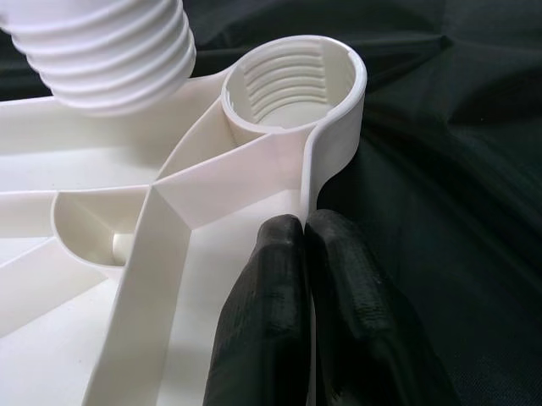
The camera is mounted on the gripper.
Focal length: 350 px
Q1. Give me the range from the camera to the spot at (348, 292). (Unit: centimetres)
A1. That's 6.1 centimetres.

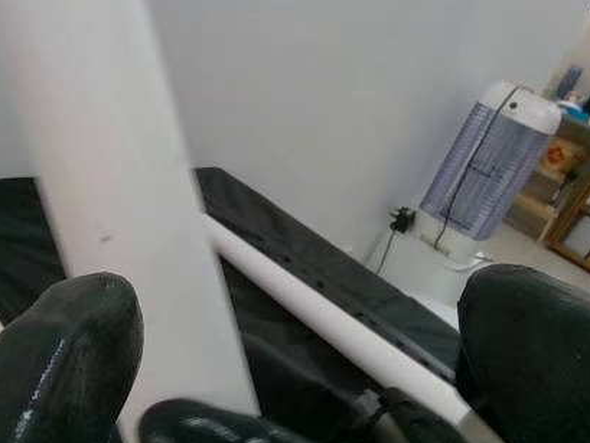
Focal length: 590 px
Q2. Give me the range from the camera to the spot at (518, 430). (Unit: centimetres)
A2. That's 8.2 centimetres.

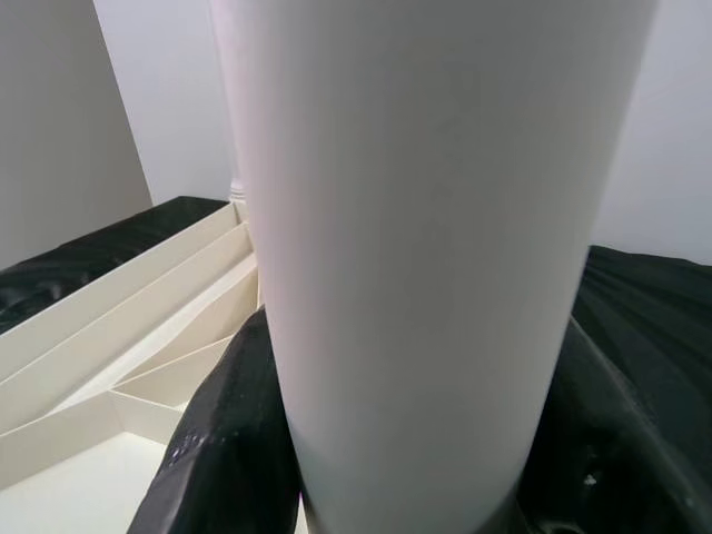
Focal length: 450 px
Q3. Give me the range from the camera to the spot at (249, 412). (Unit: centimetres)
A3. That's 5.7 centimetres.

